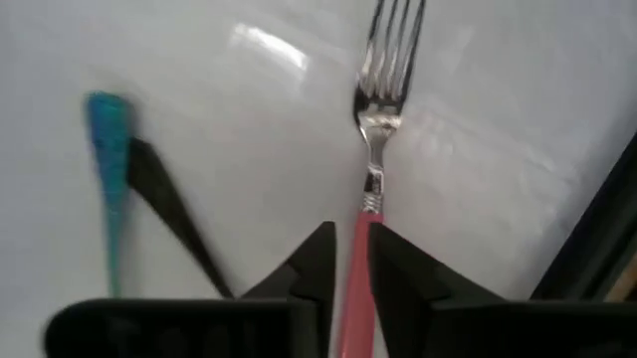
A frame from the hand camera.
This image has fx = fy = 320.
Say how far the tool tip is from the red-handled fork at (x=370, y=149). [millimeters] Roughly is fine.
~69 millimetres.
